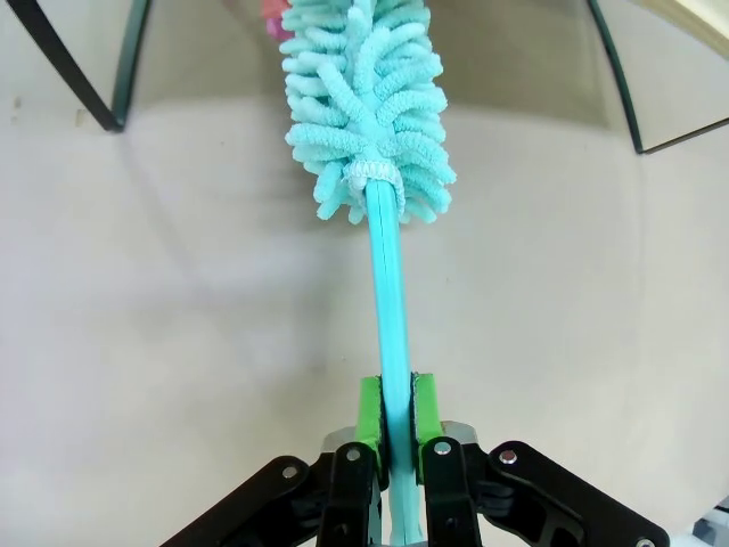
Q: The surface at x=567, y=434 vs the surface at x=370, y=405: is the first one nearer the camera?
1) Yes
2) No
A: 2) No
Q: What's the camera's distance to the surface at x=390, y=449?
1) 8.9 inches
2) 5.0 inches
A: 2) 5.0 inches
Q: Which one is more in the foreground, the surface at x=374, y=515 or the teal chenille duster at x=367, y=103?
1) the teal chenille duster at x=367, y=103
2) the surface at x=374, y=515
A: 2) the surface at x=374, y=515
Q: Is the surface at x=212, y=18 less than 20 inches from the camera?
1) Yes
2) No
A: 1) Yes
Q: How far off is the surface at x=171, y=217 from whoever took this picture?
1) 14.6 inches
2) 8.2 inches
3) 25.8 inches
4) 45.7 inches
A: 2) 8.2 inches
